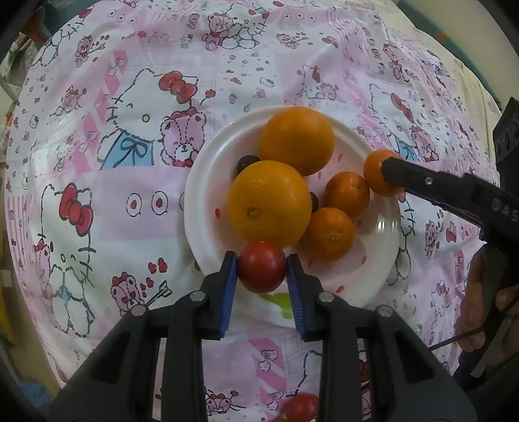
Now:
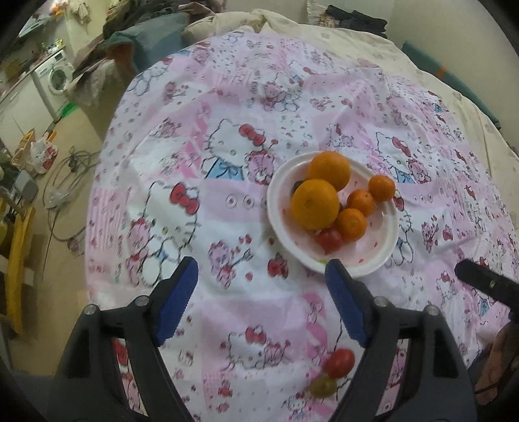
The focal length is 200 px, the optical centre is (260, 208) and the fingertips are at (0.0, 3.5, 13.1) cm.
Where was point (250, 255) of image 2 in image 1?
[168, 290]
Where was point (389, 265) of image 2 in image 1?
[379, 288]
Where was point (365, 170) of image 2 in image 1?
[355, 138]
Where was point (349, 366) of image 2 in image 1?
[313, 413]
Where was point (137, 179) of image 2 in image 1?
[34, 183]
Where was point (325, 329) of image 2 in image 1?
[284, 377]
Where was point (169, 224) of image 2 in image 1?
[64, 249]
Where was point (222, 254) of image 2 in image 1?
[129, 290]
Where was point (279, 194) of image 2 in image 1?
[209, 182]
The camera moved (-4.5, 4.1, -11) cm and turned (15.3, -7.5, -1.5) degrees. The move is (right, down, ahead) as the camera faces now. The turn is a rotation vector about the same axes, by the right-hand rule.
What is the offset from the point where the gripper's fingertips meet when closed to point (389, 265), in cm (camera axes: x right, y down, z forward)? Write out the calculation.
Same point in image 1: (379, 288)
Lens distortion: significant, but it mostly cancels in the depth
Without the rotation = (379, 288) rotated by (-15.3, 7.5, 1.5) degrees = (441, 378)
Disparity in y = 378 - 265 = 113 px
Pixels from centre = 378 - 208 = 170 px
Depth = (focal length * move down - pixels from centre * move ahead) / disparity = (200 * 4.1 - 170 * (-11)) / 113 = (820 - (-1870)) / 113 = 2690 / 113 = 23.8 cm
Right of the camera ≈ 18.6 cm
Down from the camera ≈ 8.2 cm
Offset = (right, down, depth) - fingertips = (18.6, 8.2, 23.8) - (0.0, 3.5, 13.1) = (18.6, 4.7, 10.7) cm
Would the fingertips close on that exact spot? no
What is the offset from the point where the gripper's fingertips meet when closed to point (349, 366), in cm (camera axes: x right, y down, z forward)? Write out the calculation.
Same point in image 1: (313, 413)
Lens distortion: too large to triangulate
Depth ≈ 15.4 cm
Right of the camera ≈ 9.9 cm
Down from the camera ≈ 17.6 cm
Offset = (right, down, depth) - fingertips = (9.9, 17.6, 15.4) - (0.0, 3.5, 13.1) = (9.9, 14.1, 2.3) cm
Would the fingertips close on that exact spot? no
